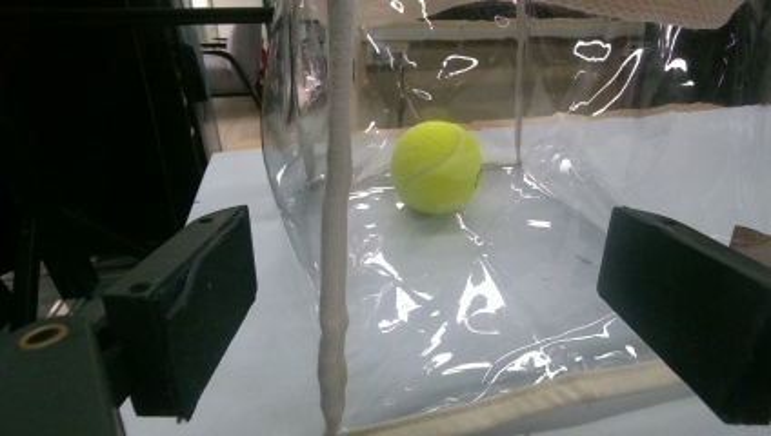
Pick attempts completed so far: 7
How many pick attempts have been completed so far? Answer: 7 pick attempts
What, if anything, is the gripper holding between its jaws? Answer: The gripper isn't holding anything between its jaws.
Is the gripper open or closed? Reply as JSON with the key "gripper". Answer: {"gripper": "open"}
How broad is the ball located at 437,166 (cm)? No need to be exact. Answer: approx. 6 centimetres
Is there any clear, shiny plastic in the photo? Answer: Yes, there is a clear, shiny plastic bag or cover in view.
